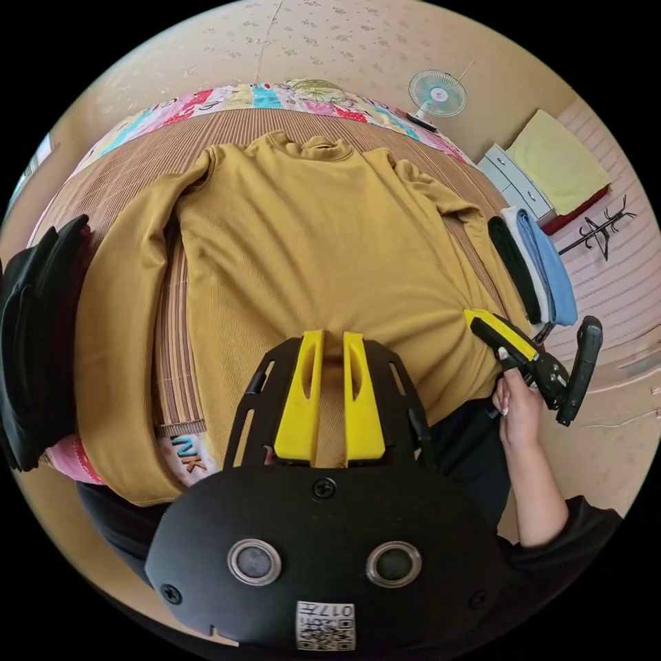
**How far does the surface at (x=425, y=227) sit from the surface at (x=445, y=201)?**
About 0.133 metres

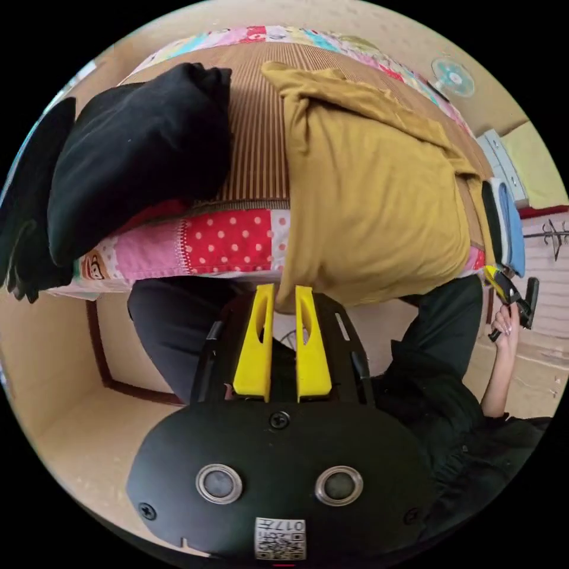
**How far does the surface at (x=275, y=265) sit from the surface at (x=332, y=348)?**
About 0.143 metres

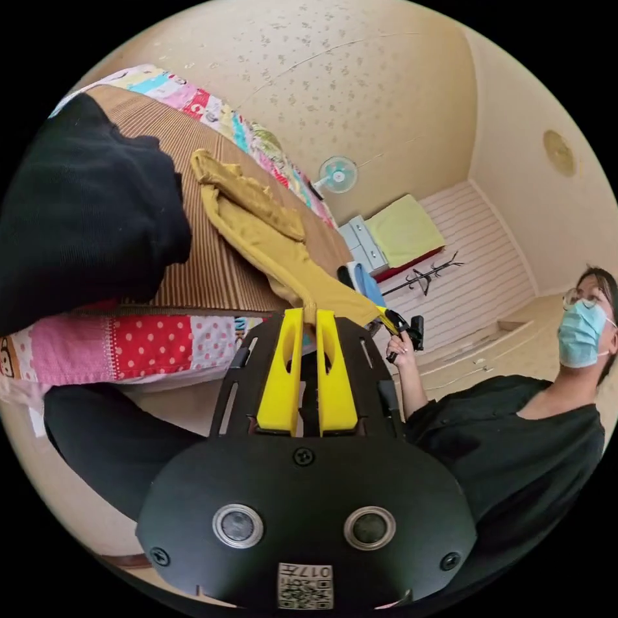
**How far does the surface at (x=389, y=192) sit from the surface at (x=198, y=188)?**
About 2.546 metres

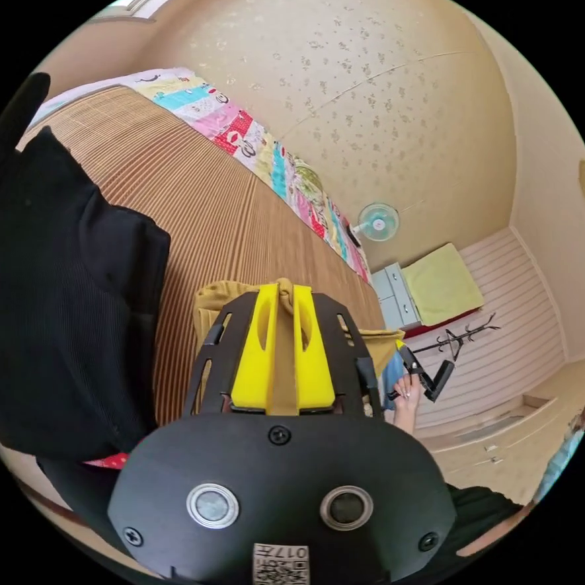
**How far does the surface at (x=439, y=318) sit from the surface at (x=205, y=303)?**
About 2.443 metres

